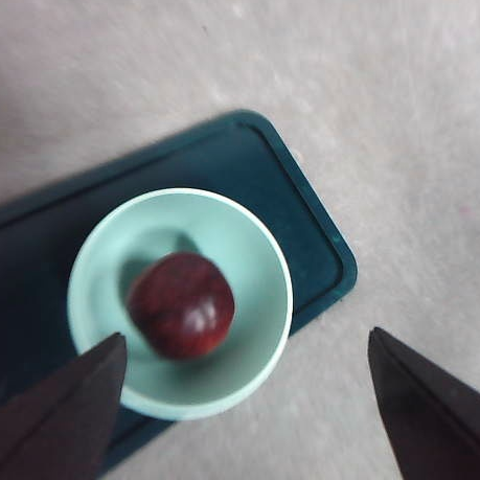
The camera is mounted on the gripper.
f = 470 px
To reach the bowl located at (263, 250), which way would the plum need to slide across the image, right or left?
right
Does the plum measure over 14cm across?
no
